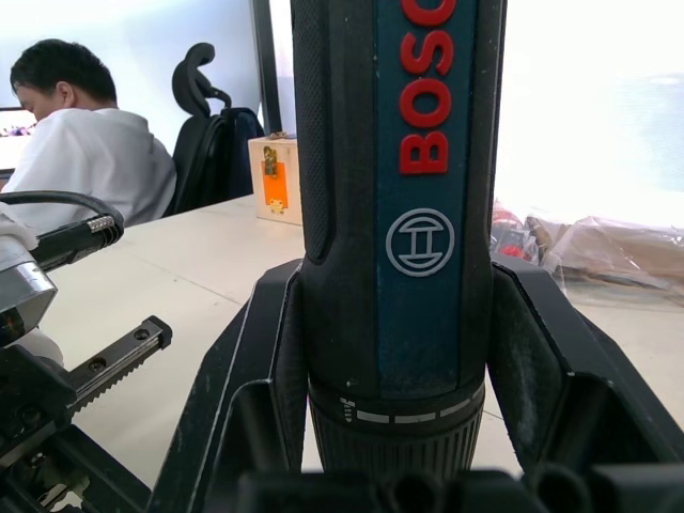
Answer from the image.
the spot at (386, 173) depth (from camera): 7 centimeters
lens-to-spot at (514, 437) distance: 7 centimeters
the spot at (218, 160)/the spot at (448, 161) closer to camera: The spot at (448, 161)
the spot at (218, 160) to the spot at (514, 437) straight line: 101 centimeters
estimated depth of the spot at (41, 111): 98 centimeters
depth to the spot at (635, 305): 36 centimeters
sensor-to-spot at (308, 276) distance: 8 centimeters
